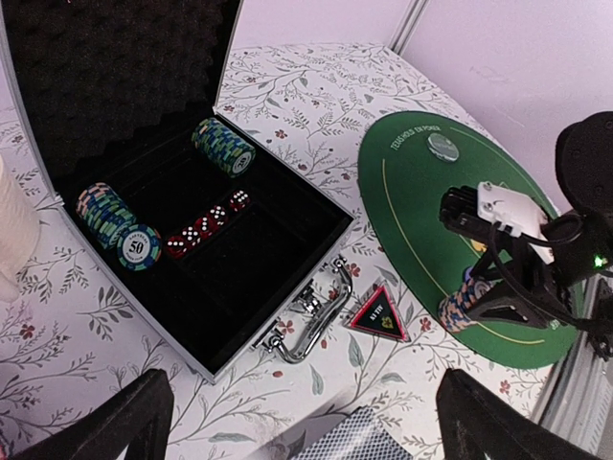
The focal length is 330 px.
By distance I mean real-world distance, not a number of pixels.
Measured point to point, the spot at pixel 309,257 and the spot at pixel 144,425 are 20.8 cm apart.
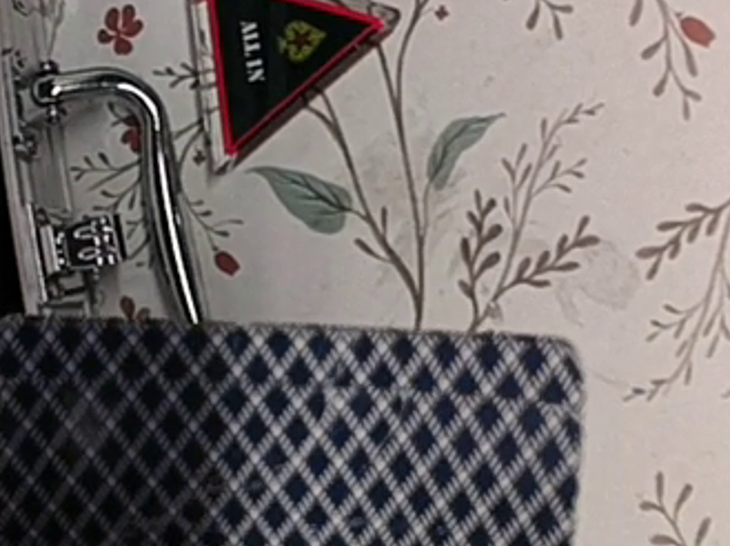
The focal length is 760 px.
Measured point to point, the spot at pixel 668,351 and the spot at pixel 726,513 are 4.8 cm apart.
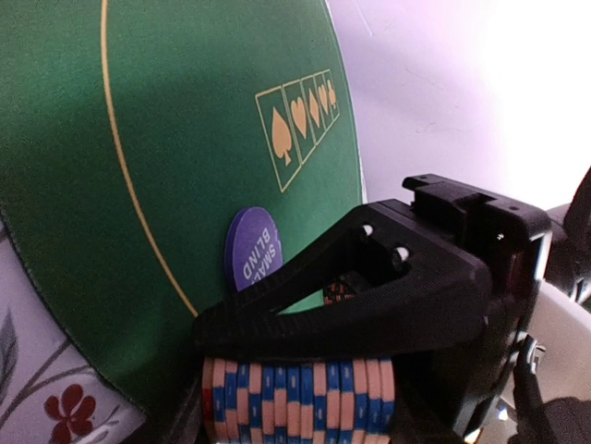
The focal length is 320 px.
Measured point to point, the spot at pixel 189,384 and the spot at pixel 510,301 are 9.1 cm apart.
